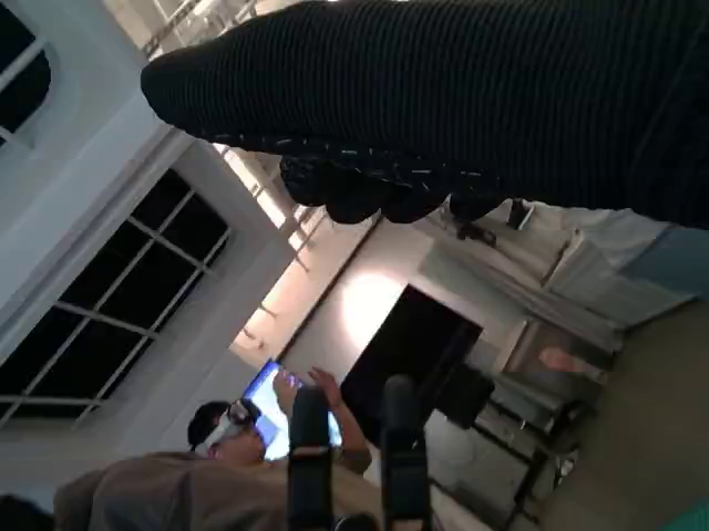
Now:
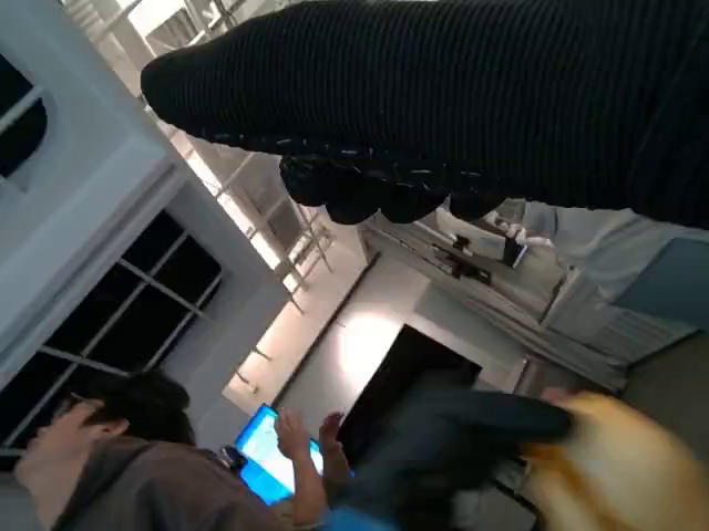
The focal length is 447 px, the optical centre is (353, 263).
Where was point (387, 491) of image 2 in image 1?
moved
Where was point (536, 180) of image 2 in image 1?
on the gripper
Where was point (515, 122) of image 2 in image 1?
on the gripper
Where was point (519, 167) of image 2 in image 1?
on the gripper
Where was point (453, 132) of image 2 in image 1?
on the gripper
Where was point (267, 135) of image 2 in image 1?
on the gripper
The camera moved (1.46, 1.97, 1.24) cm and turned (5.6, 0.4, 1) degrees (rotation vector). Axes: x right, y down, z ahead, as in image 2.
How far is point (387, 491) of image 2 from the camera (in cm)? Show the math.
Match in image 1: it moved, so can't triangulate
Estimated depth ≈ 18.2 cm
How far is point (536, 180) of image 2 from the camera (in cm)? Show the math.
Match in image 1: it moves with the camera, so can't triangulate
Estimated depth ≈ 6.6 cm
